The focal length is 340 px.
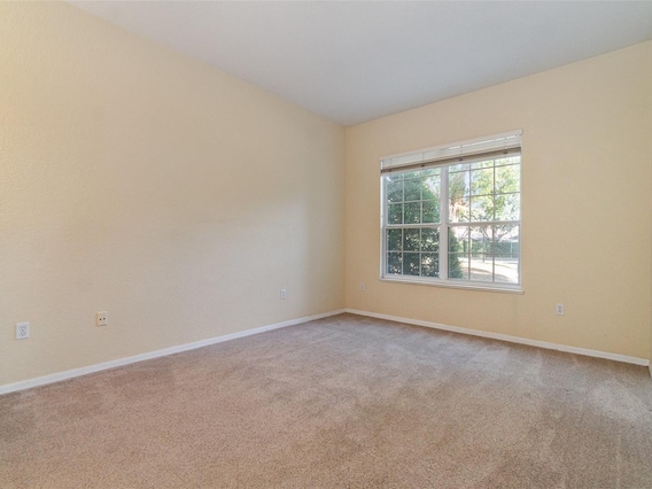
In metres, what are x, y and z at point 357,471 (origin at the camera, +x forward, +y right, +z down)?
(1.52, 0.14, 1.03)

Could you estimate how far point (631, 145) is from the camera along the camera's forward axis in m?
2.94

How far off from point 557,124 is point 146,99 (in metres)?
3.92

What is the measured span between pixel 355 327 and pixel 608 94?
136 inches

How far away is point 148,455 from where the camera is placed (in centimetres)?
164

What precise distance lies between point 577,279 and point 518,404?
1719 mm

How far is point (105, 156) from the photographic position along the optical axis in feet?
9.15

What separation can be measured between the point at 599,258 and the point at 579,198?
597mm

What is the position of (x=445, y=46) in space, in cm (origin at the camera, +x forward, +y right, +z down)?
(300, 107, -177)

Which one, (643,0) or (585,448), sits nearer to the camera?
(585,448)

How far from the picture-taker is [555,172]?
3329mm

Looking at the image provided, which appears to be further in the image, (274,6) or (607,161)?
(607,161)

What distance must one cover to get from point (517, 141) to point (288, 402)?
3.41 m

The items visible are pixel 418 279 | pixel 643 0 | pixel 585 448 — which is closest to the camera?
pixel 585 448

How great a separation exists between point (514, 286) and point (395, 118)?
8.59ft

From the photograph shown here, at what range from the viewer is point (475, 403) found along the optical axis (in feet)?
7.16

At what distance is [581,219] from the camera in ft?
10.5

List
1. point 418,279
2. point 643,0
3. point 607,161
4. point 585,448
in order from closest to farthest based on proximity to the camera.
point 585,448 → point 643,0 → point 607,161 → point 418,279

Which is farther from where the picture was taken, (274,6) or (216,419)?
(274,6)

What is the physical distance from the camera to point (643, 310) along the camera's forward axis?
2894 millimetres

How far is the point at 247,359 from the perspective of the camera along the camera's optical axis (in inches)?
118

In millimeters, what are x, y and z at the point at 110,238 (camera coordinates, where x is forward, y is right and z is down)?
(2811, -1791, -52)

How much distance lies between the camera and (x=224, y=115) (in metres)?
3.62
